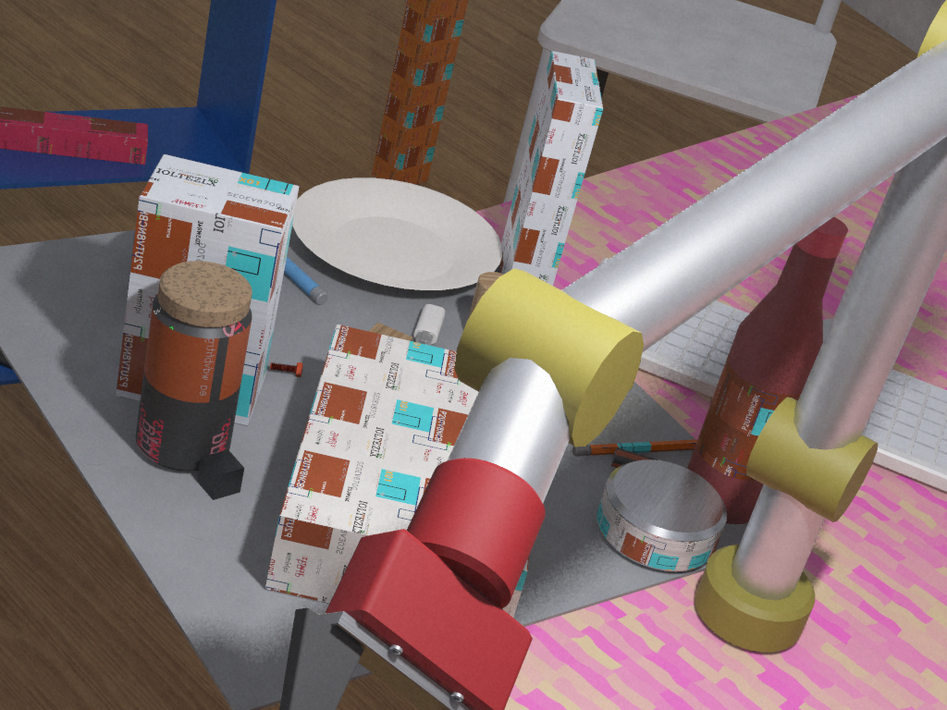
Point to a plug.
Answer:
(429,324)

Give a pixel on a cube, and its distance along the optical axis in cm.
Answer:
(220,474), 106.2 cm

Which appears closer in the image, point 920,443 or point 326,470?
point 326,470

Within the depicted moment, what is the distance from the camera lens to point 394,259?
1367mm

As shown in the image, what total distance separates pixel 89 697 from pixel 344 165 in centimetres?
139.9

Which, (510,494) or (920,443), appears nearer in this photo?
(510,494)

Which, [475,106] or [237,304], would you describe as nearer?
[237,304]

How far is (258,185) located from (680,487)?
352mm

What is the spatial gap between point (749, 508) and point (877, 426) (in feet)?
0.59

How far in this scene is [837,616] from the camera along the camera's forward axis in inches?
43.93

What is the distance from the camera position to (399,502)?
1.01m

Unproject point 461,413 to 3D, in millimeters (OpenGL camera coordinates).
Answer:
(-8, -39, -1106)

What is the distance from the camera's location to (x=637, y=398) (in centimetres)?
127.9

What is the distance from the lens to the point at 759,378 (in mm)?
1106

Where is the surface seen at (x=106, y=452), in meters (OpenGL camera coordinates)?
(-0.242, -0.064, -1.088)

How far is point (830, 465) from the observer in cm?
99.1

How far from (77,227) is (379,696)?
1068 mm

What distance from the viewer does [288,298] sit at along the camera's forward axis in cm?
129.1

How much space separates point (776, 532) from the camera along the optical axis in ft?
3.38
